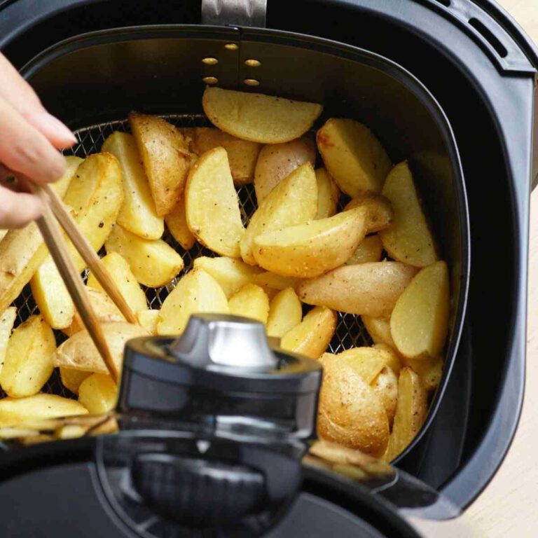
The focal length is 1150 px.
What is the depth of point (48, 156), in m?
0.455
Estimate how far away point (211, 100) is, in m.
0.624
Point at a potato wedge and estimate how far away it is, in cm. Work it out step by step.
Pixel: (259, 115)
Edge pixels: (203, 107), (312, 122)
Apparent size = √((312 − 203)² + (122 − 107)²) = 110 px
Actual size ≈ 6.0 cm
Depth = focal length × actual size / apparent size = 1150 × 6.0 / 110 = 62.7 cm
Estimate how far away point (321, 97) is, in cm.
62.2
